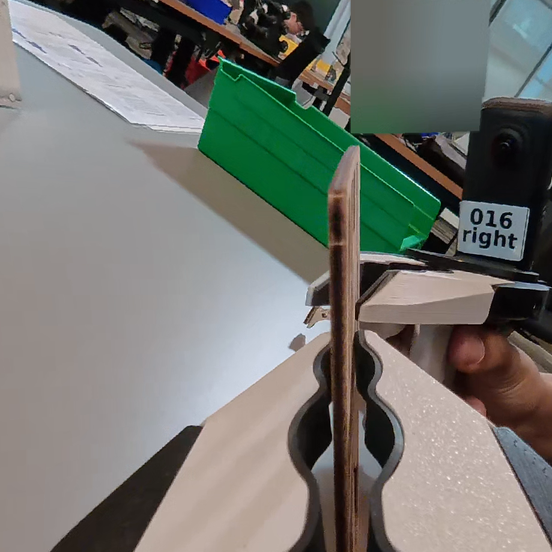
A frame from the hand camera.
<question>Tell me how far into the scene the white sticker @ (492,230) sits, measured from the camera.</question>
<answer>27.0 cm</answer>
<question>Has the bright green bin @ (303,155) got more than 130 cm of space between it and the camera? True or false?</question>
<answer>false</answer>
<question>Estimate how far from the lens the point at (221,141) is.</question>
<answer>64.9 cm</answer>
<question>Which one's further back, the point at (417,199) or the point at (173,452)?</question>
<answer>the point at (417,199)</answer>
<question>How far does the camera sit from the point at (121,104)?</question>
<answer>65.0 cm</answer>
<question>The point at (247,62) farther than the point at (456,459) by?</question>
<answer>353.2 cm</answer>
